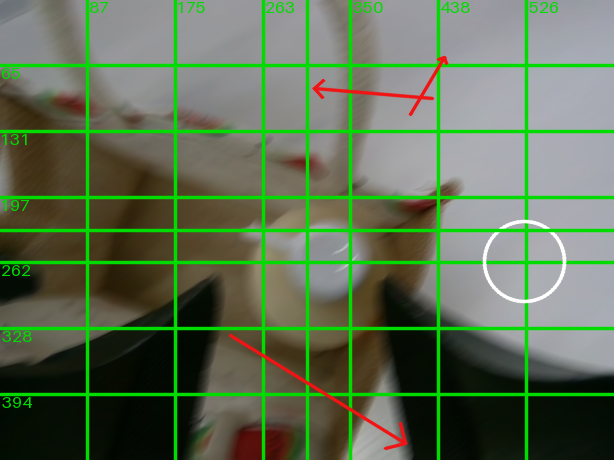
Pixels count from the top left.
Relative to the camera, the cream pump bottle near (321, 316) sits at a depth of 18 cm.
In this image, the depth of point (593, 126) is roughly 33 cm.
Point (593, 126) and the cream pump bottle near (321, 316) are 32 cm apart.
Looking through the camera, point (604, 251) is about 31 cm away.
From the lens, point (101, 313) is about 24 cm away.
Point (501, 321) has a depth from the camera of 30 cm.
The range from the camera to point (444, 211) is 32 cm.
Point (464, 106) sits 33 cm from the camera.
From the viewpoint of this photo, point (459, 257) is 31 cm away.
